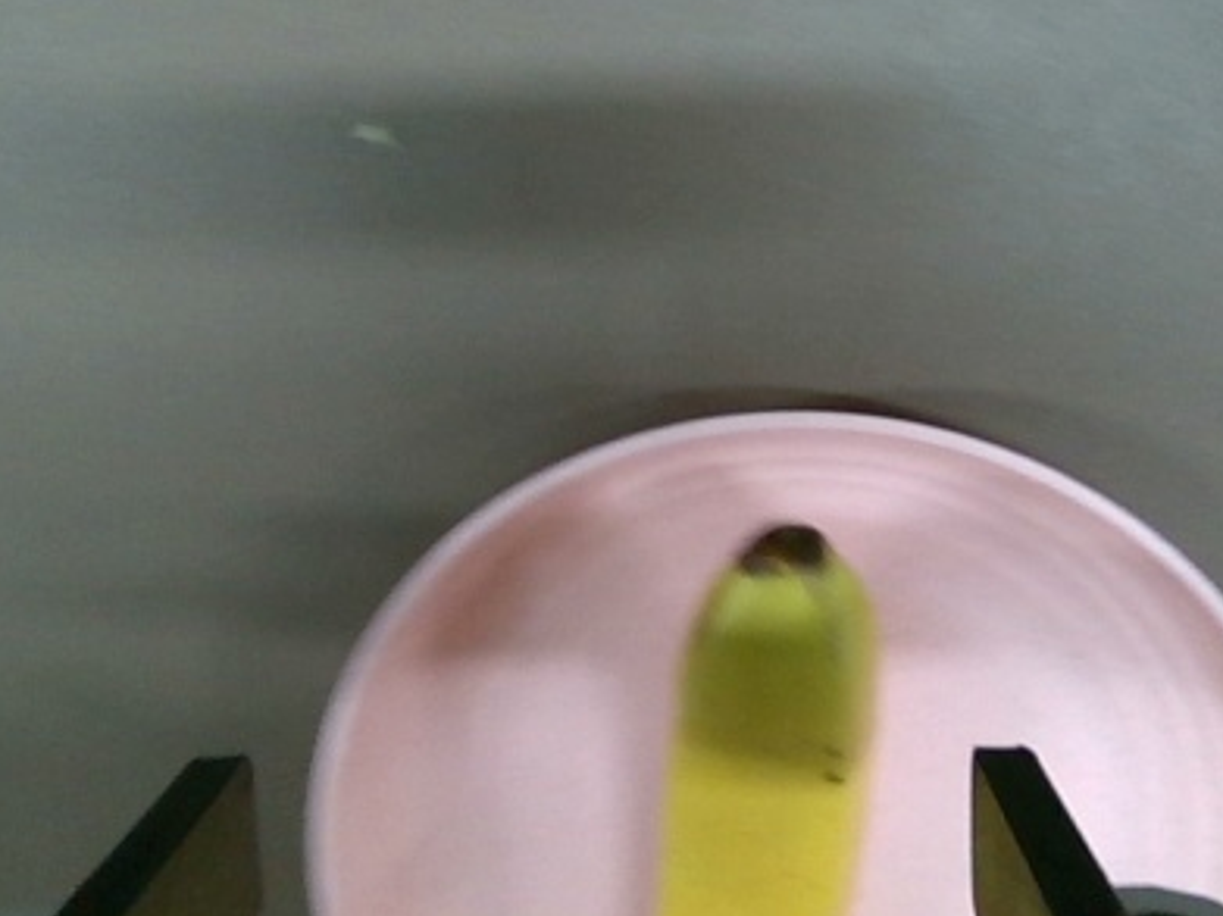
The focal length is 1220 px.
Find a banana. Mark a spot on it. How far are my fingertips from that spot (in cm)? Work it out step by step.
Where the fingertips would meet: pixel (616, 776), depth ≈ 16.4 cm
Banana: pixel (761, 839), depth ≈ 24.5 cm
Ahead = object depth - fingertip depth = 24.5 - 16.4 = 8.1 cm
Right of the fingertips ≈ 2.4 cm
Down from the fingertips ≈ 4.3 cm
Distance = √(ahead² + right² + down²) = √(8.1² + 2.4² + 4.3²) = 9.5 cm
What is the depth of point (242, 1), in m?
0.243
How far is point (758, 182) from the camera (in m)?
0.240
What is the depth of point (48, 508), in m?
0.268
